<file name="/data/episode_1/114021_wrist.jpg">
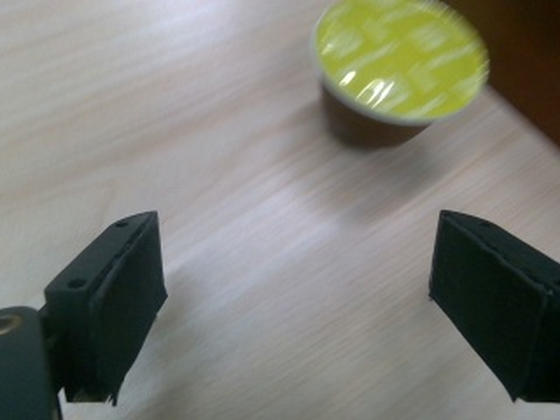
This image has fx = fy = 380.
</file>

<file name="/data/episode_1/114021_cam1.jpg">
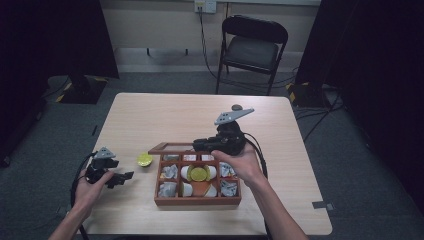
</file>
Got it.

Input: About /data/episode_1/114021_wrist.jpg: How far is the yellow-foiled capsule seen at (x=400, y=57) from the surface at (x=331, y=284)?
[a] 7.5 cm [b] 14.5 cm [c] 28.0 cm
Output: [a]
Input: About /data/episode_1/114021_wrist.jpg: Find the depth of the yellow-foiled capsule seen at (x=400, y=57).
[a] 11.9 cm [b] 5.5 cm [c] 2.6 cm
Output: [a]
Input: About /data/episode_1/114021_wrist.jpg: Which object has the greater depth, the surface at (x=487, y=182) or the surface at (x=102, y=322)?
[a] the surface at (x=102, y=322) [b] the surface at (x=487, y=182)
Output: [b]
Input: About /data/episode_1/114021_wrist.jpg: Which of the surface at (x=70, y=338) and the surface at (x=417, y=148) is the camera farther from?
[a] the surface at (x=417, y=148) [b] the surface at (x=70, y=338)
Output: [a]
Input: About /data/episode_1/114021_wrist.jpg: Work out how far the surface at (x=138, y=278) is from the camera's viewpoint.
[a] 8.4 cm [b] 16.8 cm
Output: [a]
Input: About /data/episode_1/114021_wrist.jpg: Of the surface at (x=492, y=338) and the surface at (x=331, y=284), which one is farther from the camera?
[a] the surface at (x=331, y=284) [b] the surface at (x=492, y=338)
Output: [a]
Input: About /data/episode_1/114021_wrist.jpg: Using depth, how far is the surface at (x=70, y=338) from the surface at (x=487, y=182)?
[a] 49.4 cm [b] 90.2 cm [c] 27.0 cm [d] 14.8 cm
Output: [d]
